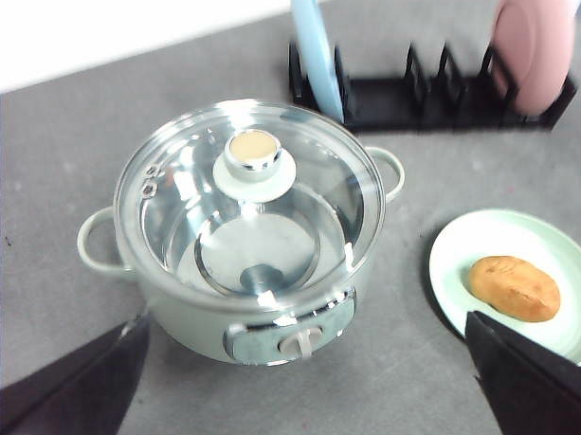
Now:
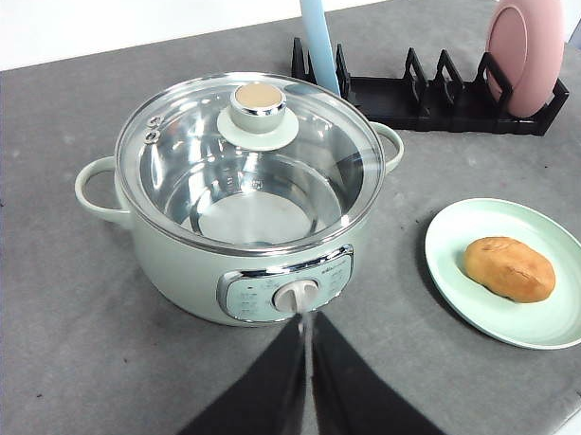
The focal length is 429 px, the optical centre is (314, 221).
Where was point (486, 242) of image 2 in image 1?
[491, 262]
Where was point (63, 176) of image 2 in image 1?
[67, 208]
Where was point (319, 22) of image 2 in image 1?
[314, 39]
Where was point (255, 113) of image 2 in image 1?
[251, 168]
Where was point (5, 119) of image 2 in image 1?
[4, 149]
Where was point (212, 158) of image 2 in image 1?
[209, 188]
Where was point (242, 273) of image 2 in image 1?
[247, 328]
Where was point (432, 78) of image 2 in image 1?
[434, 75]
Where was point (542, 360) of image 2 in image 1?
hidden
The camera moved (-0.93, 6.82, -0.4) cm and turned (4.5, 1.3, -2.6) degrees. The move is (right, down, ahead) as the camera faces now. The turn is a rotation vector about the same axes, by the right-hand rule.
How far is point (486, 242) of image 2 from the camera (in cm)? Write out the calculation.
Same point in image 1: (491, 262)
Lens distortion: small
Without the rotation = (491, 262) rotated by (-4.5, -1.3, 2.6) degrees = (479, 304)
Parallax in y = 304 - 242 = 62 px
Pixels from centre = 304 - 221 = 83 px
Depth = (focal length * move down - pixels from centre * move ahead) / parallax = (429 * 6.82 - 83 * (-0.4)) / 62 = (2925.78 - (-33.2)) / 62 = 2958.98 / 62 = 47.7 cm
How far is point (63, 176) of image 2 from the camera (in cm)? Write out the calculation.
Same point in image 1: (67, 208)
Lens distortion: small
Without the rotation = (67, 208) rotated by (-4.5, -1.3, 2.6) degrees = (54, 230)
Parallax in y = 230 - 176 = 54 px
Pixels from centre = 230 - 221 = 9 px
Depth = (focal length * move down - pixels from centre * move ahead) / parallax = (429 * 6.82 - 9 * (-0.4)) / 54 = (2925.78 - (-3.6)) / 54 = 2929.38 / 54 = 54.2 cm
